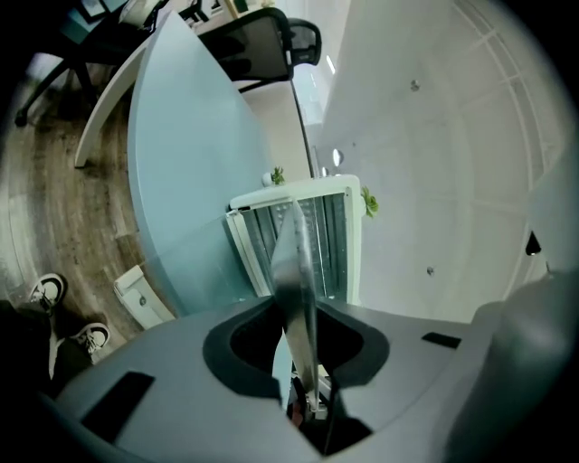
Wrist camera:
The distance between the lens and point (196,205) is 0.18 meters.
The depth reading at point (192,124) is 0.17 meters.
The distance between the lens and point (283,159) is 0.81 meters.
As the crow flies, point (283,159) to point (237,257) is 0.74 meters.
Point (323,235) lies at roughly 0.32 meters from the camera.
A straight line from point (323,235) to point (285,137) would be 0.77 meters long.
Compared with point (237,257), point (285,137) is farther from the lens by 0.50 meters.
